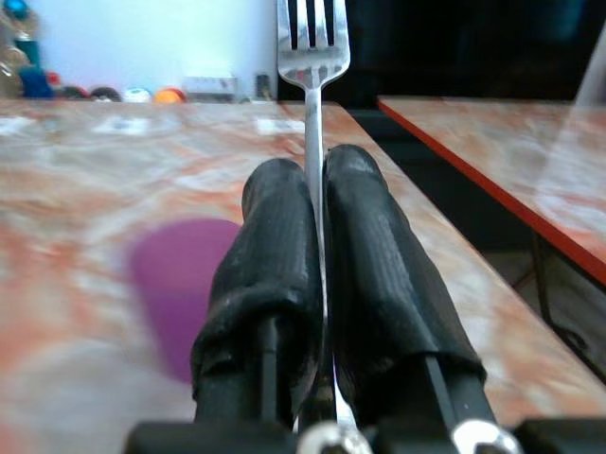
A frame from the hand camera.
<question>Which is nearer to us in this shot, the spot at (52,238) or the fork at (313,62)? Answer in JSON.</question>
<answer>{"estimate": "fork at (313,62)"}</answer>
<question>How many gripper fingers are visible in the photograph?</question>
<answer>Two gripper fingers are visible.</answer>
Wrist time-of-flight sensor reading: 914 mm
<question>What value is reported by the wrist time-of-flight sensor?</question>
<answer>The wrist time-of-flight sensor reports 914 mm.</answer>
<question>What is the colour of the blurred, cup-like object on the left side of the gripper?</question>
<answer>Purple.</answer>
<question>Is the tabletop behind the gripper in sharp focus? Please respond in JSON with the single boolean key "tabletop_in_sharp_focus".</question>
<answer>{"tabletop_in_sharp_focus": false}</answer>
